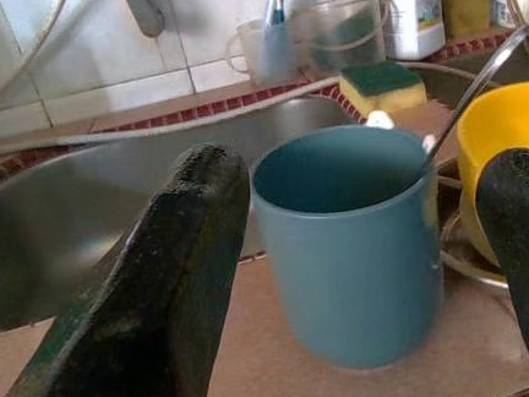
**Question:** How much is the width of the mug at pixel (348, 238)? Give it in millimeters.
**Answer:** approx. 73 mm

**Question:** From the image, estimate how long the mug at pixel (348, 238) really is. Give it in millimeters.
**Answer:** approx. 117 mm

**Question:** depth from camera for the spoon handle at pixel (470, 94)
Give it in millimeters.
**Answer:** approx. 190 mm

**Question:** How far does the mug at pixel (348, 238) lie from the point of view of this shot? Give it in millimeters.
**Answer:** approx. 186 mm

